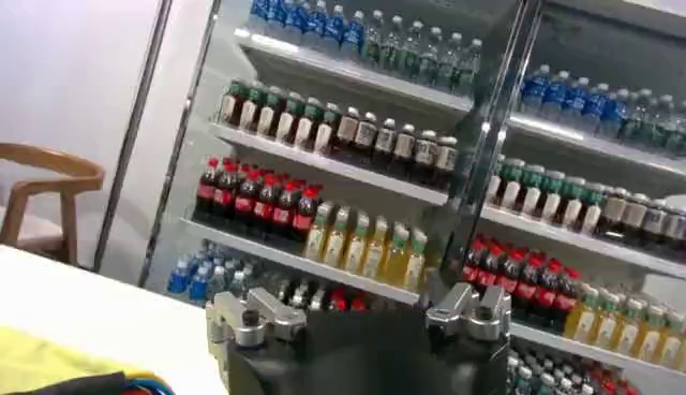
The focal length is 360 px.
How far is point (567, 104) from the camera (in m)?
1.246
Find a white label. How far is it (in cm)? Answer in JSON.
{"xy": [627, 337], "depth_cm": 123.5}
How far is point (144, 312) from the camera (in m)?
0.471
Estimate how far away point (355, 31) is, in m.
1.260
